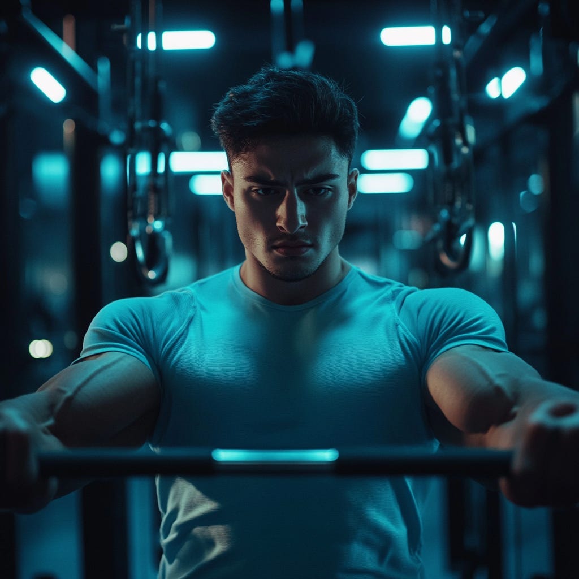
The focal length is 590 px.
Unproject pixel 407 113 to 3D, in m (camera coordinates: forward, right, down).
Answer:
(4.90, 0.98, -1.46)

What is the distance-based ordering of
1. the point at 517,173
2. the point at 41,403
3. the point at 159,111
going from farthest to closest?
1. the point at 517,173
2. the point at 159,111
3. the point at 41,403

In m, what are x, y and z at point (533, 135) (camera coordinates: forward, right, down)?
(3.20, 1.32, -0.83)

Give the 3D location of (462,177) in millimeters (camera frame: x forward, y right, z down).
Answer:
(2006, 586, -381)

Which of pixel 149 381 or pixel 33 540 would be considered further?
pixel 33 540

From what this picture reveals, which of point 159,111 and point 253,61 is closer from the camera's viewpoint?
point 159,111

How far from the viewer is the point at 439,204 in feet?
6.92

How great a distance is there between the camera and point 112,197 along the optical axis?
3.12m

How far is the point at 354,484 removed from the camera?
1.27m

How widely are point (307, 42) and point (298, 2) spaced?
66 centimetres

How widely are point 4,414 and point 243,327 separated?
60cm

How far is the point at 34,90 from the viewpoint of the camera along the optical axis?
265cm

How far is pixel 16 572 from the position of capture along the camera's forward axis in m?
2.35

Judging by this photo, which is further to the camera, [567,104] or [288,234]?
[567,104]

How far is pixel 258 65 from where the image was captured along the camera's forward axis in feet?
12.7

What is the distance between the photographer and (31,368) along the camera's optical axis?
3807mm

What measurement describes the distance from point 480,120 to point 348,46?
1.35 m

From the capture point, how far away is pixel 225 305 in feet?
4.74

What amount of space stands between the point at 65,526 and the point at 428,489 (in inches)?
135

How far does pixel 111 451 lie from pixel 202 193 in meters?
5.43

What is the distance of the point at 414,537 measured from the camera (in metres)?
1.34

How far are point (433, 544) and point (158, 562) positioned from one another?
2.28m

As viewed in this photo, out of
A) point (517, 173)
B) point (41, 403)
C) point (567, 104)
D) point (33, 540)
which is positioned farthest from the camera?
point (517, 173)
